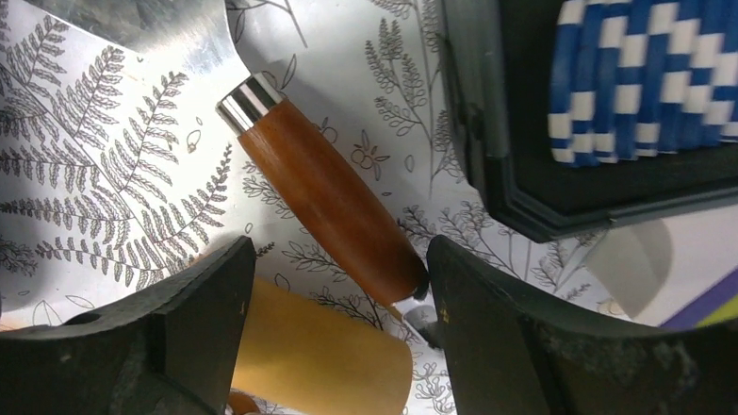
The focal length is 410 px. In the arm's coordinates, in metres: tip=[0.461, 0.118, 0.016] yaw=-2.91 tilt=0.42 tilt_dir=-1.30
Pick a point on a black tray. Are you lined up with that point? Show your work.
Black tray: pixel (556, 202)
Going straight down, the gripper lands at: (340, 243)
Error right in the picture ≈ 0.052 m
Error up in the picture ≈ 0.038 m
Picture right, in the arm's axes = (cos(yaw), sin(yaw)) = (cos(-2.91), sin(-2.91)) = (-0.973, -0.230)
Picture up, in the arm's axes = (-sin(yaw), cos(yaw)) = (0.230, -0.973)
Move = error right × picture right + error up × picture up = 0.052 × (-0.973, -0.230) + 0.038 × (0.230, -0.973) = (-0.042, -0.049) m
Target = tip + move = (0.461, 0.118) + (-0.042, -0.049) = (0.419, 0.069) m
Length of the move = √((-0.042)² + (-0.049)²) = 0.065 m
Lined up (within 0.02 m)? 0.065 ≥ 0.02, so no
